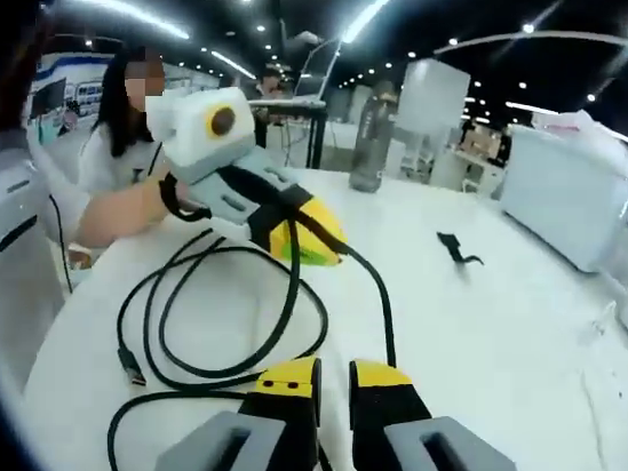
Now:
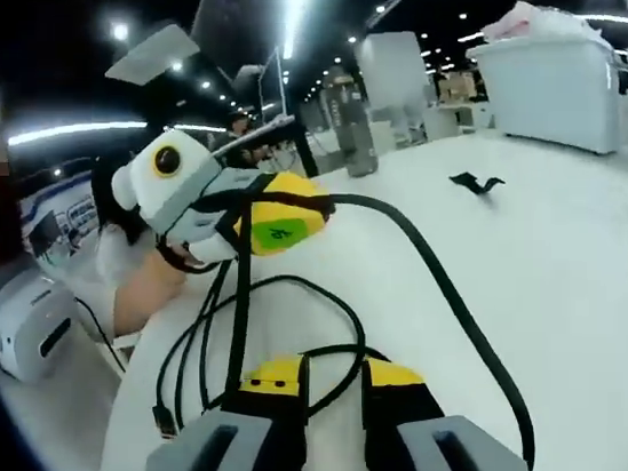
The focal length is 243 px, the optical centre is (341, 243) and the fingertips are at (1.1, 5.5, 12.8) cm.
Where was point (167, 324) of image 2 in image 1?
[132, 253]
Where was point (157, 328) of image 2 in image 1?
[120, 254]
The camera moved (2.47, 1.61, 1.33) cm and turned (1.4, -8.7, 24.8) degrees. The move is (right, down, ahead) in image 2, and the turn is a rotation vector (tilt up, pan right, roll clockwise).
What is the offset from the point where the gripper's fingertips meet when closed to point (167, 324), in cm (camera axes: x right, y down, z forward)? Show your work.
Match in image 1: (132, 253)
Lens distortion: too large to triangulate
Depth by eye: about 22.4 cm
Right of the camera: about -21.0 cm
Down from the camera: about 9.8 cm
Offset = (right, down, depth) - fingertips = (-21.0, 9.8, 22.4) - (1.1, 5.5, 12.8) = (-22.1, 4.3, 9.6) cm
If I closed now, would that point be between the fingertips? no
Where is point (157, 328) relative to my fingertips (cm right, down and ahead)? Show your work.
Match in image 1: (120, 254)
Lens distortion: too large to triangulate
Depth by eye: about 22.1 cm
Right of the camera: about -22.8 cm
Down from the camera: about 10.6 cm
Offset = (right, down, depth) - fingertips = (-22.8, 10.6, 22.1) - (1.1, 5.5, 12.8) = (-23.9, 5.1, 9.3) cm
If I closed now, would that point be between the fingertips? no
